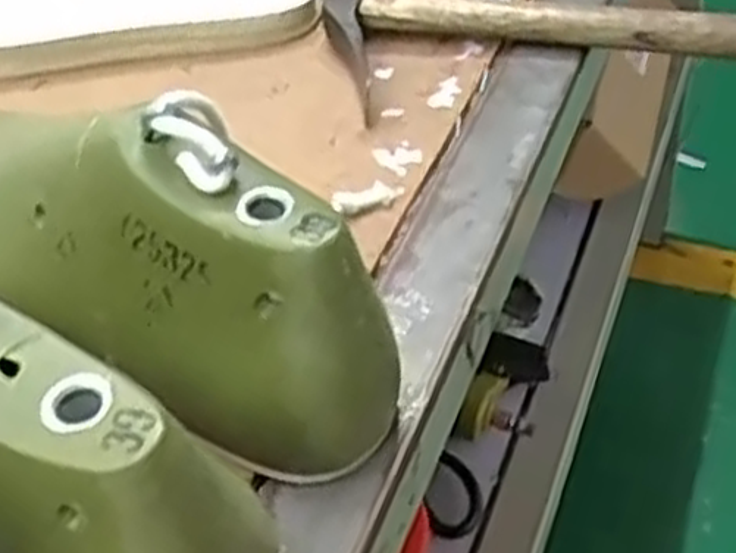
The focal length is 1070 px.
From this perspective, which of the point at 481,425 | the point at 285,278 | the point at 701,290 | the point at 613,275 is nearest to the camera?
the point at 285,278

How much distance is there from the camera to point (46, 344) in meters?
0.276

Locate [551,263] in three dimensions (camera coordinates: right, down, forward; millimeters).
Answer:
(163, -11, 940)

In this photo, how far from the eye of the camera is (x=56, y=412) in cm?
26.3

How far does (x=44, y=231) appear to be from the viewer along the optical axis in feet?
1.166

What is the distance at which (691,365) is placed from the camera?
133.6 cm

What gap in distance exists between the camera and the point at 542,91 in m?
0.486

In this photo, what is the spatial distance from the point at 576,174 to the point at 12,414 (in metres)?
0.829

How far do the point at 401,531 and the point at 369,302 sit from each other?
3.55 inches

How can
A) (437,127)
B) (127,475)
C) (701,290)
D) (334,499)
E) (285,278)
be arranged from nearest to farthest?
1. (127,475)
2. (285,278)
3. (334,499)
4. (437,127)
5. (701,290)

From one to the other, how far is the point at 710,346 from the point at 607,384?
0.531ft

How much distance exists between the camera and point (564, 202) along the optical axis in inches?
38.70

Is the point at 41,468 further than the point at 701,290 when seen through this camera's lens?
No

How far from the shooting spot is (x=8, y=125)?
0.429 metres

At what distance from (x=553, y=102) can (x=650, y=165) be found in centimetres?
55.5

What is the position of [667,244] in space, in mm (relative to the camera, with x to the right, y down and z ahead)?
(422, -44, 1483)

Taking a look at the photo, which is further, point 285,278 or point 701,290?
point 701,290

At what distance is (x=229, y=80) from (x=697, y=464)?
91.2 cm

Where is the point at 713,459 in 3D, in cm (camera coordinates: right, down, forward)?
(40.3, 21.3, 124.3)

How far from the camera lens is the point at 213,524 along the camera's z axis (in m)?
0.273

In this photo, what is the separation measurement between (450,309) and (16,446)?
0.183 meters

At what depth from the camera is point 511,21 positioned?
0.511 metres

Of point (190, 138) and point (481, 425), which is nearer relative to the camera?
point (190, 138)
